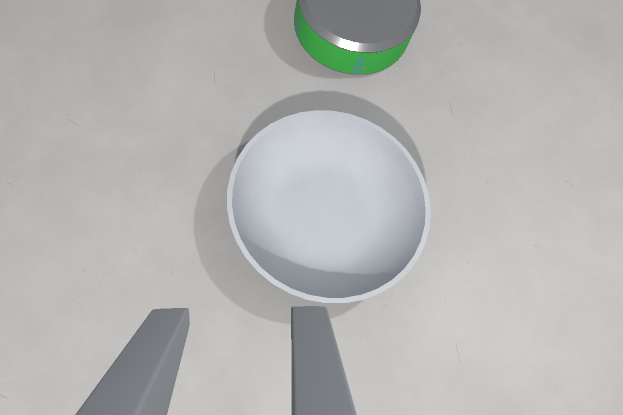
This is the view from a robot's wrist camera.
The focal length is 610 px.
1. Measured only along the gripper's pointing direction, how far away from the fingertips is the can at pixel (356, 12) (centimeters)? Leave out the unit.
31.6
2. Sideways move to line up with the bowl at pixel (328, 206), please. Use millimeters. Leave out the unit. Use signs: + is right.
34
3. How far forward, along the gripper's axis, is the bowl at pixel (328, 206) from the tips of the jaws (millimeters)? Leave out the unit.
261
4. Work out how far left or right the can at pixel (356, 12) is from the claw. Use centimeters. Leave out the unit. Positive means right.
5.4
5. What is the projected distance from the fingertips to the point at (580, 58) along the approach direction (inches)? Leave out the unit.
14.1
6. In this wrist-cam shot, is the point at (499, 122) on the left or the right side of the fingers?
right
